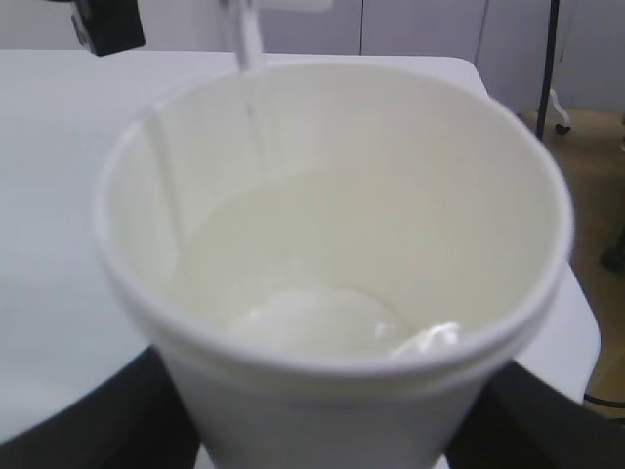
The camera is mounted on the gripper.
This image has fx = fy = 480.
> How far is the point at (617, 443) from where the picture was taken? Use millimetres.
64 millimetres
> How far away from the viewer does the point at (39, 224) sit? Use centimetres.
25.3 centimetres
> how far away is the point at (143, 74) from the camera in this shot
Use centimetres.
42.9 centimetres
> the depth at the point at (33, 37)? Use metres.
0.582 metres
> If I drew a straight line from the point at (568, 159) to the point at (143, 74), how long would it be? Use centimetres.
139.2 centimetres
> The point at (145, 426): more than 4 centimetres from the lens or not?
yes
